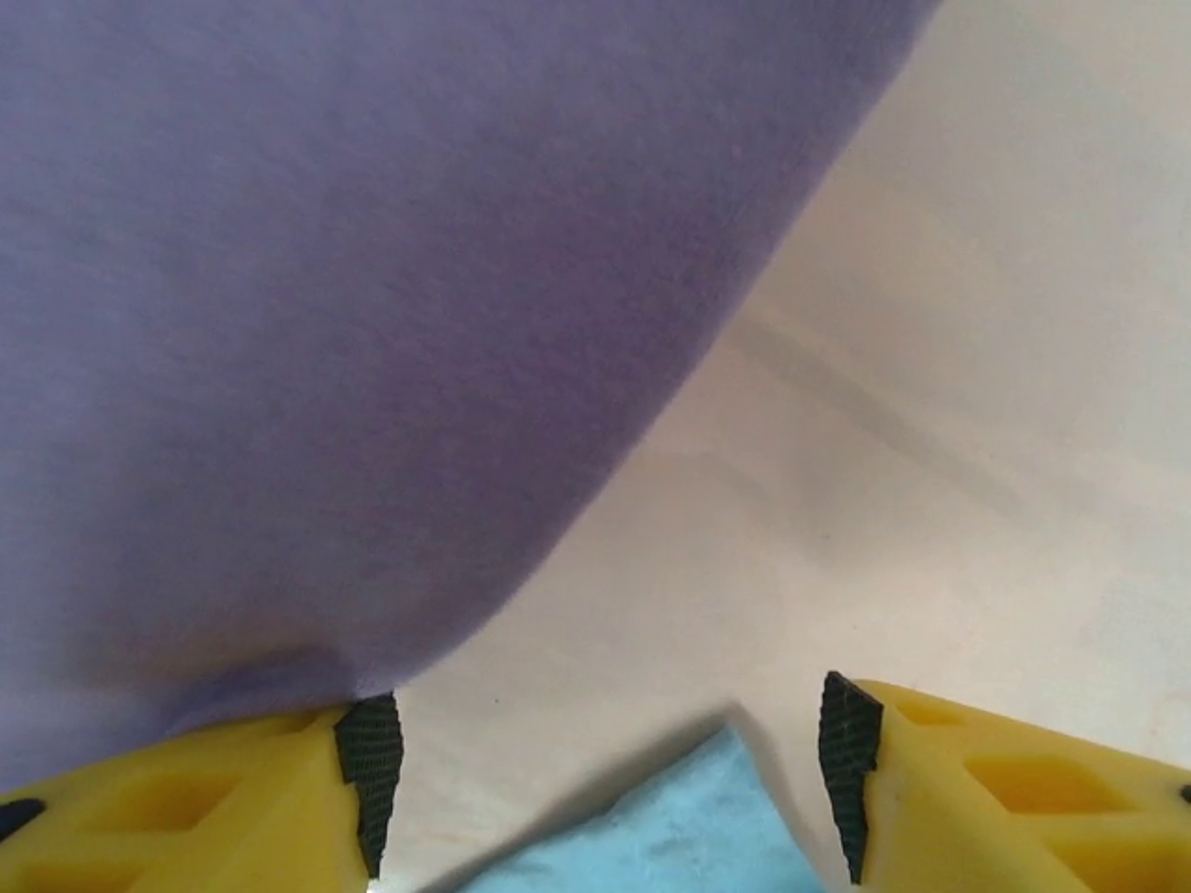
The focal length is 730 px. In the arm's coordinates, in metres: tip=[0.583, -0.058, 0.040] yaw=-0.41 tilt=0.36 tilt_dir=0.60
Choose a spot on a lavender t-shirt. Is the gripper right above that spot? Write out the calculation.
Lavender t-shirt: pixel (373, 335)
Spot straight below the gripper: (588, 667)
Gap right in the image ≈ -0.027 m
Gap up in the image ≈ 0.048 m
Image right, in the arm's axes = (cos(yaw), sin(yaw)) = (cos(-0.41), sin(-0.41)) = (0.917, -0.399)
Image up, in the arm's axes = (-sin(yaw), cos(yaw)) = (0.399, 0.917)
Move = gap right × image right + gap up × image up = -0.027 × (0.917, -0.399) + 0.048 × (0.399, 0.917) = (-0.006, 0.055) m
Target = tip + move = (0.583, -0.058) + (-0.006, 0.055) = (0.577, -0.003) m
Length of the move = √((-0.006)² + 0.055²) = 0.055 m
Lined up (within 0.02 m)? 0.055 ≥ 0.02, so no
